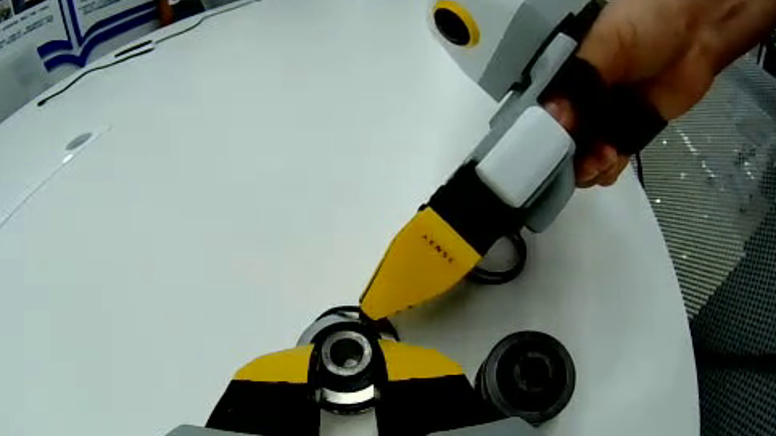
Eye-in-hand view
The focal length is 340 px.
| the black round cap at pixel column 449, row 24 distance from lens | 14.4 cm |
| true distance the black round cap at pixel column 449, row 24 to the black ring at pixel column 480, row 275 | 12.7 cm |
